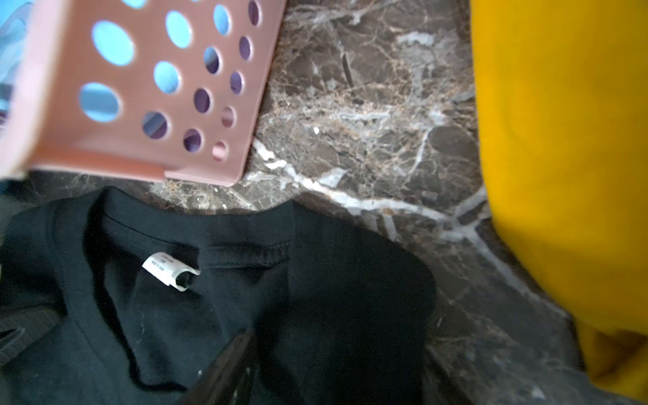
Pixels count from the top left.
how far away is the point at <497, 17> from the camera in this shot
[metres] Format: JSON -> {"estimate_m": 0.078}
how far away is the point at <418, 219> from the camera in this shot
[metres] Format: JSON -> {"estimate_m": 0.097}
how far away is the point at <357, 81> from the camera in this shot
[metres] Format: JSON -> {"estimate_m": 0.109}
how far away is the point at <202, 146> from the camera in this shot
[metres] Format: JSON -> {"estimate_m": 0.097}
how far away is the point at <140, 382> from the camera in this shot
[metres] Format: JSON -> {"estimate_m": 0.120}
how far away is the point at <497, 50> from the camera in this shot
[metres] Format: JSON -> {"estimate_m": 0.078}
